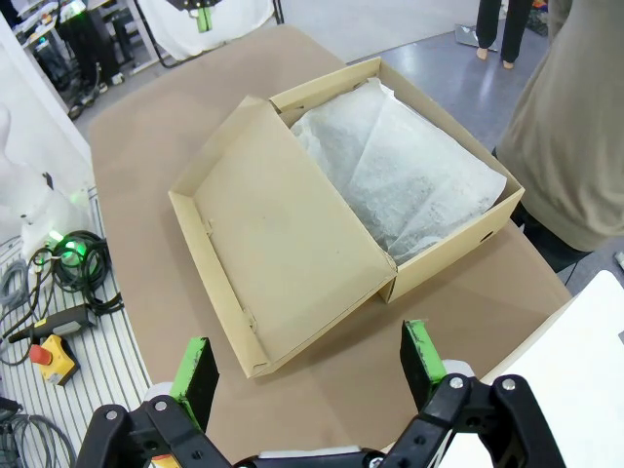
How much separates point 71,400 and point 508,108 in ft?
8.015

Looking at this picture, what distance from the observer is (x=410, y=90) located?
507mm

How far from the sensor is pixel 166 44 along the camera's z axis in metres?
2.155

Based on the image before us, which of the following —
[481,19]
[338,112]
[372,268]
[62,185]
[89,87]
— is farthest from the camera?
[89,87]

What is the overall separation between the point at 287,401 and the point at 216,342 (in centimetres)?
12.7

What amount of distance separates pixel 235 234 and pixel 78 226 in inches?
19.20

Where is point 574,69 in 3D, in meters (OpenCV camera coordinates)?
(0.397, -0.260, 0.381)

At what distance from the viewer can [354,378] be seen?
423 mm

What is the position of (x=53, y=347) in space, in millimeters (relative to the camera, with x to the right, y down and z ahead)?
(-532, 218, 561)

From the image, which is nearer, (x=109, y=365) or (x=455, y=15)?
(x=109, y=365)

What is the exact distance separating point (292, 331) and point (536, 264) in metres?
0.375

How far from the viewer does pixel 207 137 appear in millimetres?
653

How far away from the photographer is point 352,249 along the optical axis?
391 mm

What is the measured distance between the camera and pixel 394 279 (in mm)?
384

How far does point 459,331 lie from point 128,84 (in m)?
2.852

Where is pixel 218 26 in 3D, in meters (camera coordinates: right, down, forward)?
(-0.705, -1.614, 2.248)

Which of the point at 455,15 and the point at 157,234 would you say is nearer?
the point at 157,234

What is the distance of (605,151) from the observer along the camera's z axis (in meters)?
0.395

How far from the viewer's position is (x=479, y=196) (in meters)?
0.411

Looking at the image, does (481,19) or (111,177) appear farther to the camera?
(481,19)

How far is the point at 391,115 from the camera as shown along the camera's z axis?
0.453m

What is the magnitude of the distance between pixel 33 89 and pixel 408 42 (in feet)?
7.815

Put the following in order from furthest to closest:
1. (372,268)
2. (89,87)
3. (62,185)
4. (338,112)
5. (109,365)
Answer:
(89,87) → (62,185) → (109,365) → (338,112) → (372,268)
